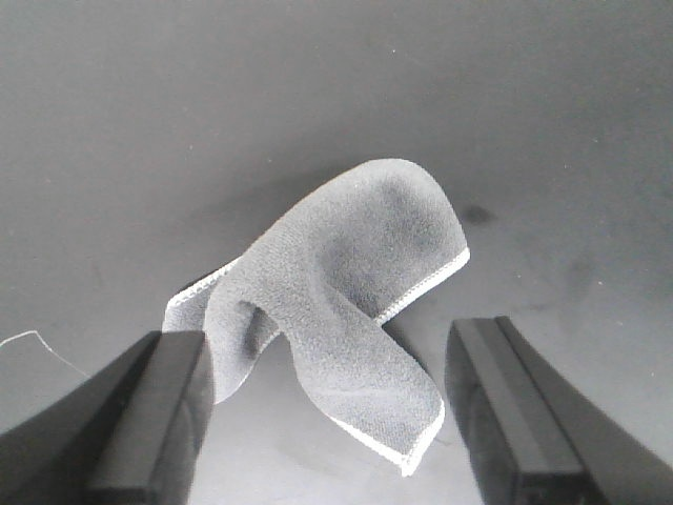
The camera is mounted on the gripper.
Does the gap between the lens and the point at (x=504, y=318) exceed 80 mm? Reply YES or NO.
YES

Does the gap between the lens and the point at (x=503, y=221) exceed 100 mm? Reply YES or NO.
YES

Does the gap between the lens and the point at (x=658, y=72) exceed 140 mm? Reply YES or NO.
YES

